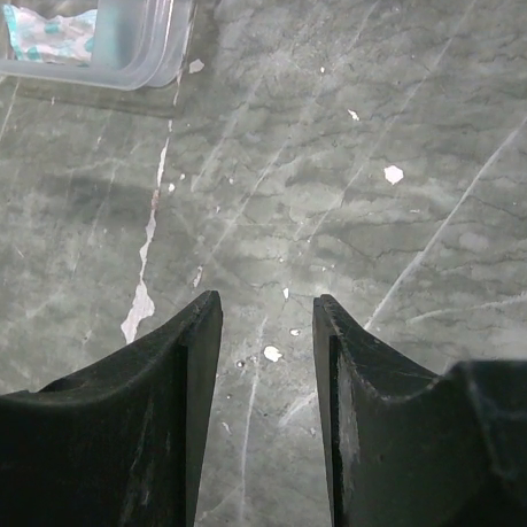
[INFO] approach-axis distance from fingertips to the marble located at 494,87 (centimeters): 6
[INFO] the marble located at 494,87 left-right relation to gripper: right
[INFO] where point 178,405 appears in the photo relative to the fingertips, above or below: below
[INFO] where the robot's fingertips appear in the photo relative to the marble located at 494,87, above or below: below
